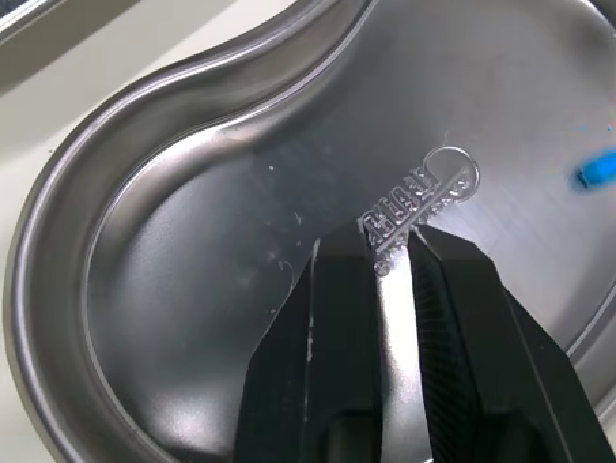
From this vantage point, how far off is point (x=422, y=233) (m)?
~0.099 m.

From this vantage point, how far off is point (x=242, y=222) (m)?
~0.129 m.

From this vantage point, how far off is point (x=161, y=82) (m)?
~0.112 m.

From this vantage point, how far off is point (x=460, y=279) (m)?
~0.074 m.

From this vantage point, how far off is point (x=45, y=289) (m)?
~0.110 m.

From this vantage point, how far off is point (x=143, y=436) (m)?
~0.118 m.

